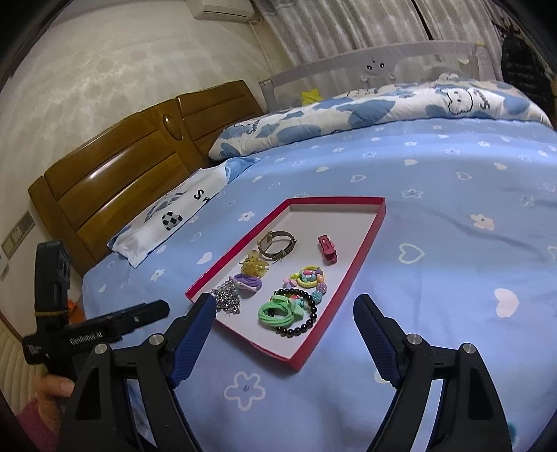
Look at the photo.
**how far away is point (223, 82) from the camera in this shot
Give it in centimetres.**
~134.7 centimetres.

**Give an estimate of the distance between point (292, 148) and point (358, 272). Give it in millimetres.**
~768 millimetres.

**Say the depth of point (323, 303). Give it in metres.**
~0.234 metres.

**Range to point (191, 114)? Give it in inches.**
~43.2 inches.

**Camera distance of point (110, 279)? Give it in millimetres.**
~523 millimetres.

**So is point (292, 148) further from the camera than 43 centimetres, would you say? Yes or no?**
Yes.

